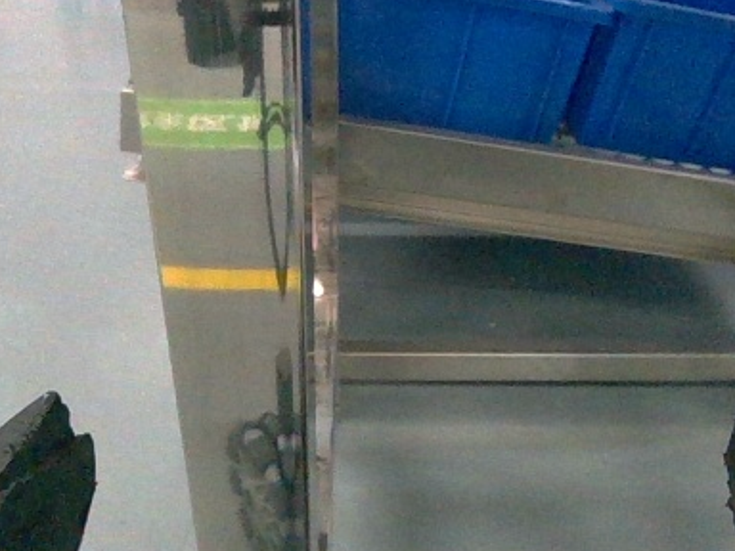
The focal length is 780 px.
> Say whether the spot at (437, 115) is located less than 50 cm from the camera that shot this. (yes/no)
No
> Report the depth value at the spot at (473, 25). In centimeters, please.
The z-distance from the camera to the spot at (473, 25) is 80.0 cm.
> What distance is the spot at (383, 205) from the camera at (centimeters)?
The spot at (383, 205) lies at roughly 86.5 cm from the camera.
> How far from the spot at (383, 205) is the spot at (607, 23) (centimeters)?
The segment joining the spot at (607, 23) and the spot at (383, 205) has a length of 30.0 cm.
> Estimate the camera's range to the spot at (732, 33). In centimeters, please.
The distance between the lens and the spot at (732, 33) is 81.4 cm.
